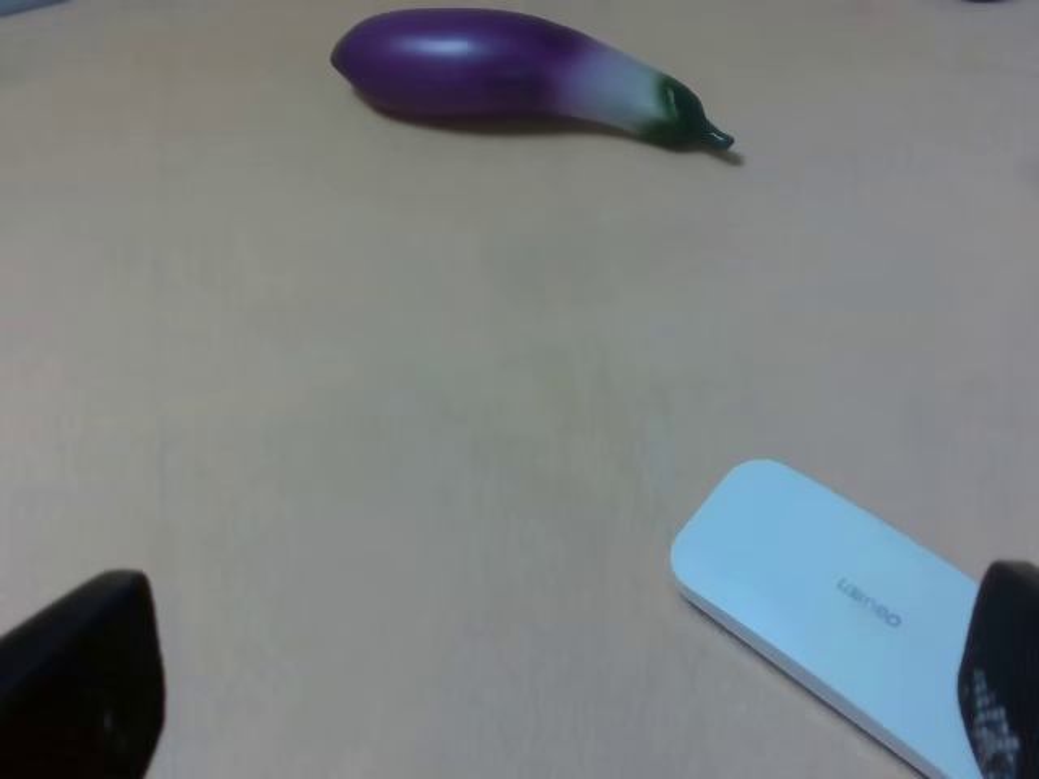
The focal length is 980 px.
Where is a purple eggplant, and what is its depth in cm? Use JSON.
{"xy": [502, 67], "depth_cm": 49.0}
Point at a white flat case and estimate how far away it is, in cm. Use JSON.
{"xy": [828, 602], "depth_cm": 32.9}
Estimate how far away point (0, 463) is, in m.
0.408
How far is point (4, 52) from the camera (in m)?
0.593
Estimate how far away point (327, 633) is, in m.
0.351
